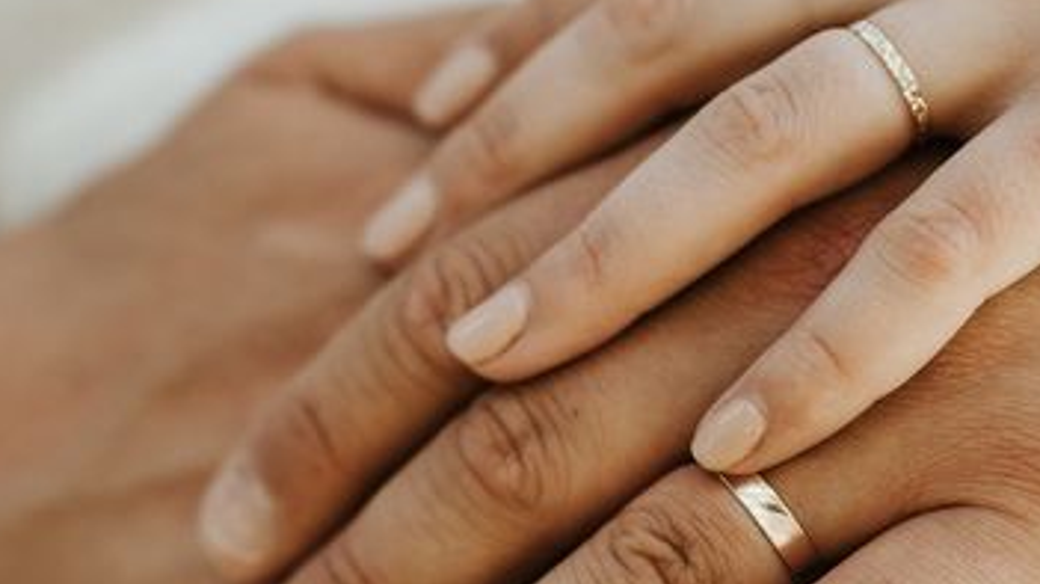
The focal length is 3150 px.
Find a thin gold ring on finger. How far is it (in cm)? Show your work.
Location: (896, 72)
Edge pixels: (863, 22), (925, 137)
Size in pixels = sqrt((925 - 863)^2 + (137 - 22)^2) = 131 px
Actual size: about 1.8 cm
Depth = focal length * actual size / size in pixels = 3150 * 1.8 / 131 = 43.3 cm
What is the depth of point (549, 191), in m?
0.47
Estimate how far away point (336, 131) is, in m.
0.52
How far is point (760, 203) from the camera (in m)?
0.43
